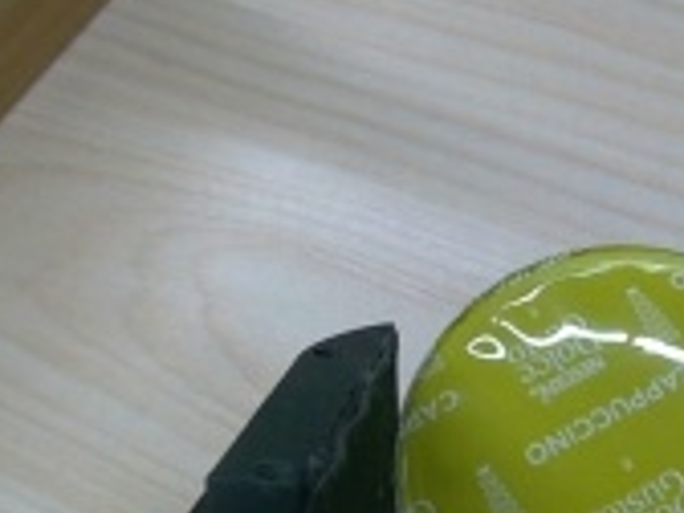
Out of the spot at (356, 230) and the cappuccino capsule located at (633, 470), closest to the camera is the cappuccino capsule located at (633, 470).
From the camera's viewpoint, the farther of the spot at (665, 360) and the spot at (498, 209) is the spot at (498, 209).
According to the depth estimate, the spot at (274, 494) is 7 centimeters from the camera.
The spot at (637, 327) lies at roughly 8 centimeters from the camera.
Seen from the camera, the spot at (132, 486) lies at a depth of 16 centimeters.
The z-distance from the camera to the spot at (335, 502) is 7 centimeters.
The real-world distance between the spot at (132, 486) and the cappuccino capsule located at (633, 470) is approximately 11 centimeters.
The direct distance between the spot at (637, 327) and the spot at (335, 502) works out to 3 centimeters.
